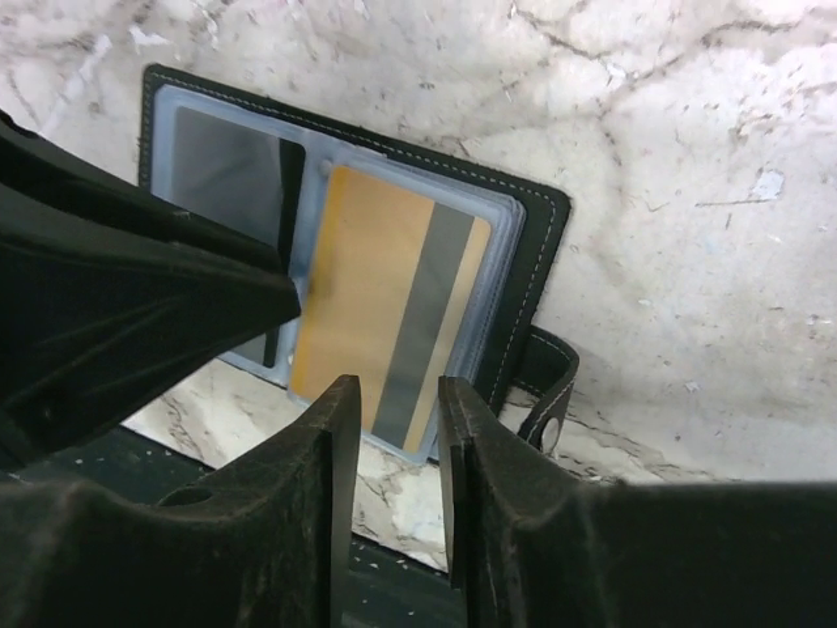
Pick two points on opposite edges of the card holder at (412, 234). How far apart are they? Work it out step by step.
Actual span ≈ 9.5 cm
Opposite edges: (305, 401), (388, 139)
Span in the image = sqrt((388 - 305)^2 + (401 - 139)^2) = 275 px
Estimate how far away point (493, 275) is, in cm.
16.8
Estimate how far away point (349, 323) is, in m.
0.189
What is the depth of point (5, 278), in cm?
12.1
